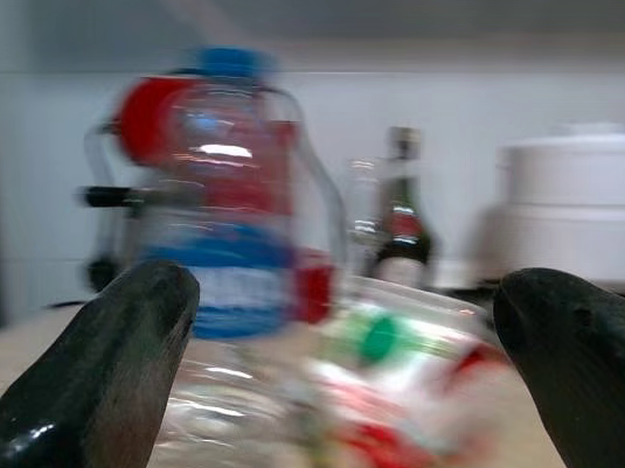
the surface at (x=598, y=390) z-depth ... 2.6 in
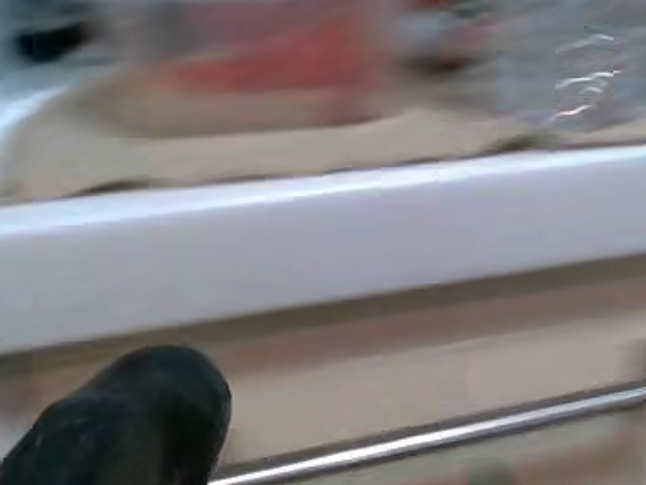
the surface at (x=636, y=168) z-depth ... 10.6 in
